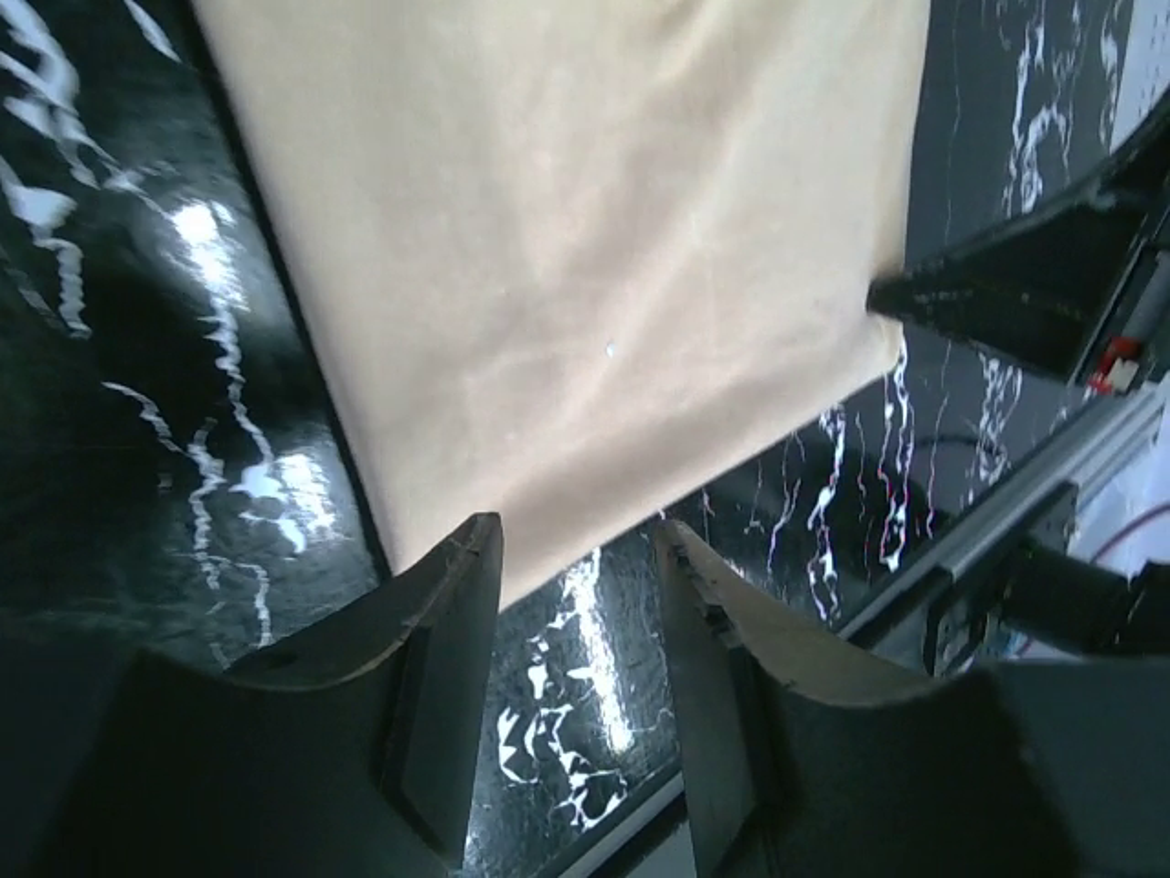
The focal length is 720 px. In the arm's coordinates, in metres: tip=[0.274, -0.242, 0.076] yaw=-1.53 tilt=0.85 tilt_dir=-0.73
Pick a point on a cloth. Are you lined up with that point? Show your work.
Cloth: pixel (587, 233)
Going straight down, the gripper lands at: (452, 469)
Offset right in the image ≈ 0.044 m
Offset up in the image ≈ 0.060 m
Image right, in the arm's axes = (cos(yaw), sin(yaw)) = (cos(-1.53), sin(-1.53)) = (0.041, -0.999)
Image up, in the arm's axes = (-sin(yaw), cos(yaw)) = (0.999, 0.041)
Move = offset right * image right + offset up * image up = 0.044 * (0.041, -0.999) + 0.060 * (0.999, 0.041) = (0.062, -0.041) m
Goal = tip + move = (0.274, -0.242) + (0.062, -0.041) = (0.336, -0.283) m
Length of the move = sqrt(0.062^2 + (-0.041)^2) = 0.074 m
Lined up (within 0.02 m)? 0.074 >= 0.02, so no
